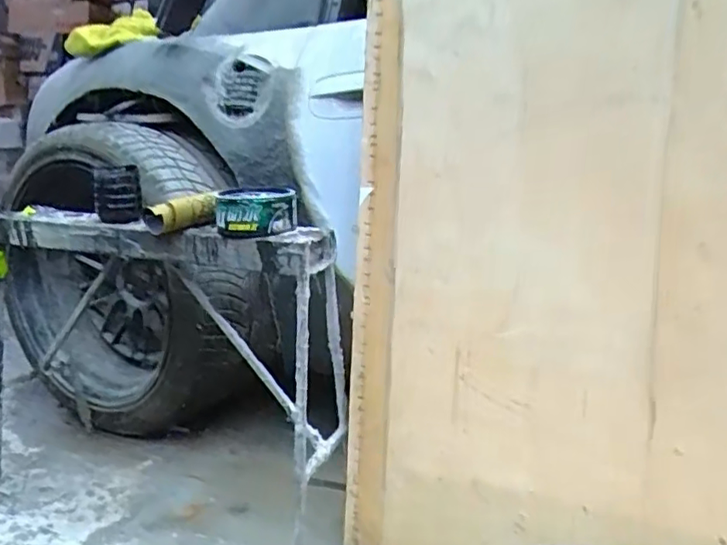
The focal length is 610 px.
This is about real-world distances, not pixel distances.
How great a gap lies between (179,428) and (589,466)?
0.90 m

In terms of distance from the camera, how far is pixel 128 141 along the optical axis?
3.678 feet

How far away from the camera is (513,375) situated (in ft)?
2.64

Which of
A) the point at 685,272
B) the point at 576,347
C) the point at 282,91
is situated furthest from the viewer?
the point at 282,91

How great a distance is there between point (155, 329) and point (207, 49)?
0.64 m

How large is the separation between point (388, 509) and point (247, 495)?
0.32 metres

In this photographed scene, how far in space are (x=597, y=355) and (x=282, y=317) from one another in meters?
0.61

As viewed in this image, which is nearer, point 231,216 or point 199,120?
point 231,216

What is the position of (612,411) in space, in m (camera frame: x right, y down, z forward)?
(0.302, 0.169, 0.753)

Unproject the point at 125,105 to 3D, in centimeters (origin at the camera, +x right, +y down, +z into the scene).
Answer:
(-49.9, -35.0, 124.7)

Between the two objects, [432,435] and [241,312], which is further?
[241,312]

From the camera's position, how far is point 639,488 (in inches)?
29.54

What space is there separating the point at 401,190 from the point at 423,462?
1.290ft

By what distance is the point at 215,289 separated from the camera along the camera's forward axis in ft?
3.85

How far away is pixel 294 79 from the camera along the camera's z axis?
105.3 cm

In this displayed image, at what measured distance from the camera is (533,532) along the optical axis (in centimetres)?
82.5

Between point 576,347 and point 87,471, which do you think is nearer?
point 576,347

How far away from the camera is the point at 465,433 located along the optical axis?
2.792 ft

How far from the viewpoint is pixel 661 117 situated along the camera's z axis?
75.2 centimetres

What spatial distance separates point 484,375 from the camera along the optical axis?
826 mm

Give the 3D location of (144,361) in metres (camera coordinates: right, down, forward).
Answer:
(-0.514, 0.210, 1.397)

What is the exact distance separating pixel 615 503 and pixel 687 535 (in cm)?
8.1

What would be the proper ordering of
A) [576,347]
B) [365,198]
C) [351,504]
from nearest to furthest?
[576,347] → [365,198] → [351,504]
